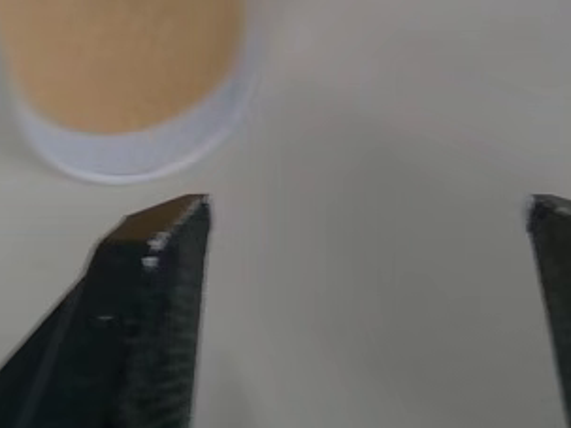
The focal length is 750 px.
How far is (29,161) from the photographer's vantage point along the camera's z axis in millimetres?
206

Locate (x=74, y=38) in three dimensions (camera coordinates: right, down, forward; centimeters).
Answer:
(-4.7, -3.9, 16.3)

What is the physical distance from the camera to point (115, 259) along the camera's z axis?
0.077 m

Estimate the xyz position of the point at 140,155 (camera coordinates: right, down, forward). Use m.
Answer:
(-0.038, -0.016, 0.198)

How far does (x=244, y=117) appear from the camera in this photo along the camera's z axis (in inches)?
8.34

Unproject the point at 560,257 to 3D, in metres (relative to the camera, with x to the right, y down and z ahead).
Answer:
(0.035, 0.005, 0.094)

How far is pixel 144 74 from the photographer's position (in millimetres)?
177

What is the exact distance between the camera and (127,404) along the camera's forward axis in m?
0.066

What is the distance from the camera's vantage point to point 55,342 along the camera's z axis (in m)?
0.070

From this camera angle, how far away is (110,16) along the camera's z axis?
0.159m

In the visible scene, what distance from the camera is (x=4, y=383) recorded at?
69mm

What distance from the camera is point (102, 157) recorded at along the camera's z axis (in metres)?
0.197
